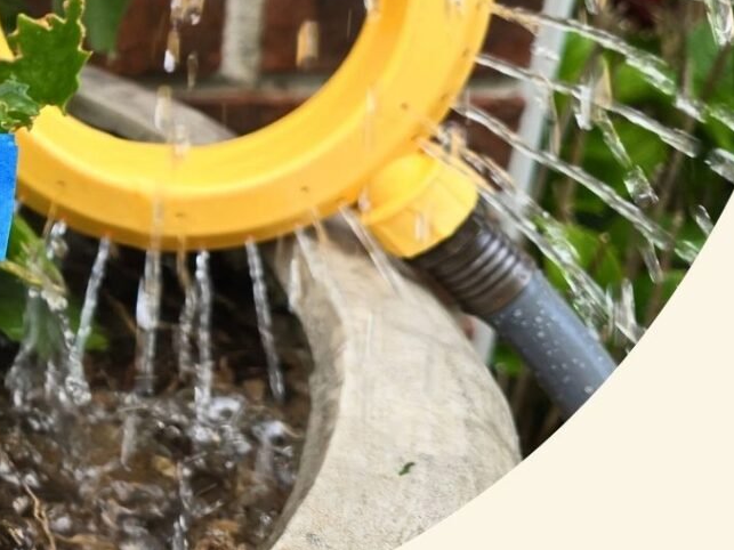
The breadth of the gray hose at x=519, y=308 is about 0.023 m.
